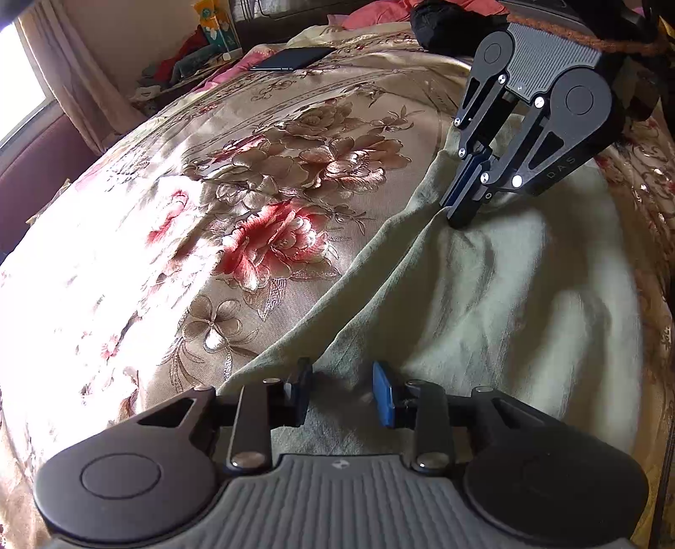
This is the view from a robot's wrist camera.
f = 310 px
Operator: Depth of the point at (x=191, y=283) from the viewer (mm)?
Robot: From the viewpoint of this photo, the point at (x=191, y=283) is 227 mm away.
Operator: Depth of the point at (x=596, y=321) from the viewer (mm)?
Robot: From the viewpoint of this photo, the point at (x=596, y=321) is 134 mm away.
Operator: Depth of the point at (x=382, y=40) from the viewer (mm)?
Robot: From the viewpoint of this photo, the point at (x=382, y=40) is 581 mm away.
